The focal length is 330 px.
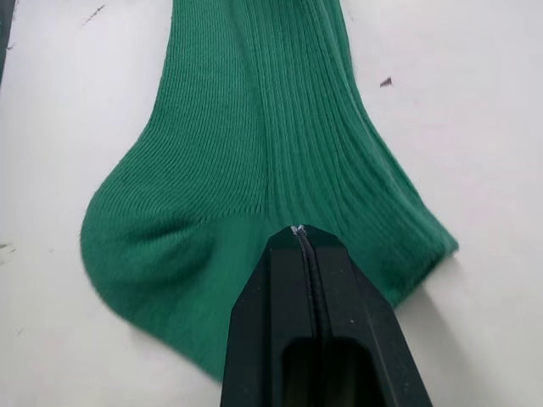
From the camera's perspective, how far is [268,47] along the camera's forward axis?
131mm

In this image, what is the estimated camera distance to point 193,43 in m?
0.139

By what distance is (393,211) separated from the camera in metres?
0.091

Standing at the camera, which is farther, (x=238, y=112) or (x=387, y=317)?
(x=238, y=112)

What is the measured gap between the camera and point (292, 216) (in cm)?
10.2

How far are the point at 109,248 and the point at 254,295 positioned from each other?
49mm

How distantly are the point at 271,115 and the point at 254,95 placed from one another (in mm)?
13

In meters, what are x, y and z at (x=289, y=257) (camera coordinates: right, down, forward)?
(0.004, 0.012, 0.072)

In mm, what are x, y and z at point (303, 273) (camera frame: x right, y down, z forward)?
(7, 15, 69)

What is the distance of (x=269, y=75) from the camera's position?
0.125 m

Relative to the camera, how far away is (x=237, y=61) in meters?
0.134

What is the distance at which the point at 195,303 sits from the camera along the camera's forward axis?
9.2 cm

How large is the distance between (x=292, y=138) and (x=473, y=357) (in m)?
0.081

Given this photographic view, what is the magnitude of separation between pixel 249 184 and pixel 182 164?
2.3 cm

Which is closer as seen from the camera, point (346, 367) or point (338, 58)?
point (346, 367)

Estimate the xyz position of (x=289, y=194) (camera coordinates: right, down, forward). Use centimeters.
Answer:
(0.6, -0.2, 10.4)

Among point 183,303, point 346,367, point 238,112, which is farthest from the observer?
point 238,112

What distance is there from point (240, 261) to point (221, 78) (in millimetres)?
75

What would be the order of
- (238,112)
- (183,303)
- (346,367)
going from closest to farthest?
1. (346,367)
2. (183,303)
3. (238,112)

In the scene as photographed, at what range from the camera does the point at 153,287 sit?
0.291 feet

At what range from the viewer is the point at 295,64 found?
0.408ft

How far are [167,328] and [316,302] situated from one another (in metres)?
0.046

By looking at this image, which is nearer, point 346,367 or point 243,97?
point 346,367
